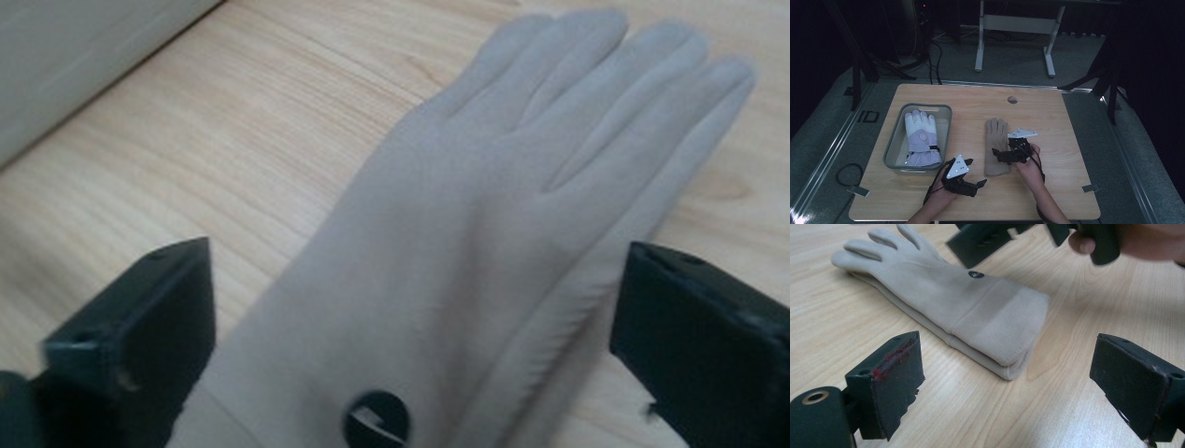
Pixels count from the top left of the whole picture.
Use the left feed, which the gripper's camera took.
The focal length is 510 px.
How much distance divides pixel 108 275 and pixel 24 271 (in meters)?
0.035

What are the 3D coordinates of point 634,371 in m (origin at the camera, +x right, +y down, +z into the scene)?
(0.042, 0.026, 0.091)

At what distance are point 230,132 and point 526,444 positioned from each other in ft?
0.535

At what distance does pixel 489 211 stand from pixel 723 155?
105mm

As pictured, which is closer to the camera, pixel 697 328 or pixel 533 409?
pixel 697 328

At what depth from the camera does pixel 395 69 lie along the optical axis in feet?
0.751

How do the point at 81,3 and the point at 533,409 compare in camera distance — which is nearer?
the point at 533,409

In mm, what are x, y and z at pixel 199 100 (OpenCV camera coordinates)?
(-88, -56, 227)

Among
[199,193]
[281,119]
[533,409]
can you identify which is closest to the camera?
[533,409]

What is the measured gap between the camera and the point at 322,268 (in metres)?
0.143

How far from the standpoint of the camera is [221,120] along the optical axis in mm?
218

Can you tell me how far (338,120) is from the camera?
213 mm

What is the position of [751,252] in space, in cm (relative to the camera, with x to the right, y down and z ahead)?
(11.2, 0.9, 16.7)

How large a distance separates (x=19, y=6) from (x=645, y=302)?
22.9 cm

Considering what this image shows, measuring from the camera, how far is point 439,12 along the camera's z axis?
24.9cm

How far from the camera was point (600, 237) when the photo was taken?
140 millimetres

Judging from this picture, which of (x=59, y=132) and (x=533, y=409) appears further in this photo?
(x=59, y=132)

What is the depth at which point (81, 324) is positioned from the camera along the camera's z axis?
2.46 inches

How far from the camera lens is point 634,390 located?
0.475 ft

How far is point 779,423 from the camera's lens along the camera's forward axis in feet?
0.215

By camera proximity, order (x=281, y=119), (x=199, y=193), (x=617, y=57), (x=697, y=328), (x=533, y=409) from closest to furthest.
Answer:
(x=697, y=328) < (x=533, y=409) < (x=617, y=57) < (x=199, y=193) < (x=281, y=119)

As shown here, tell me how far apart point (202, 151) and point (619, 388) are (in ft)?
0.572

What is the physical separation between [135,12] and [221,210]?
10.9 centimetres
